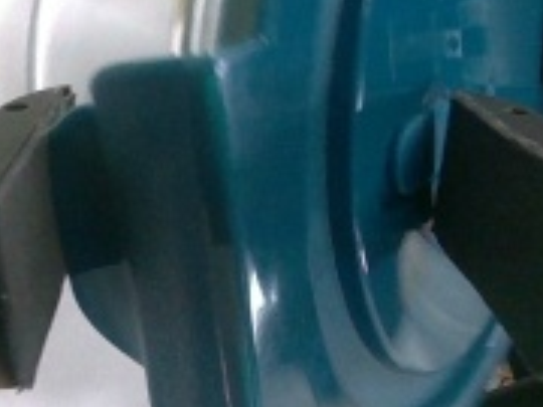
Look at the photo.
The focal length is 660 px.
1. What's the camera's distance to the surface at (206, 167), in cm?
7.4 cm
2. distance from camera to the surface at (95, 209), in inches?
3.6 in
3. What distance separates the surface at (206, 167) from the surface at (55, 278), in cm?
3.0 cm
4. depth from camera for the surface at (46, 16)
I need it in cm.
14.3 cm
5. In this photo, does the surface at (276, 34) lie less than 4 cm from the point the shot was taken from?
No
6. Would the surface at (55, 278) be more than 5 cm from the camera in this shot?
Yes
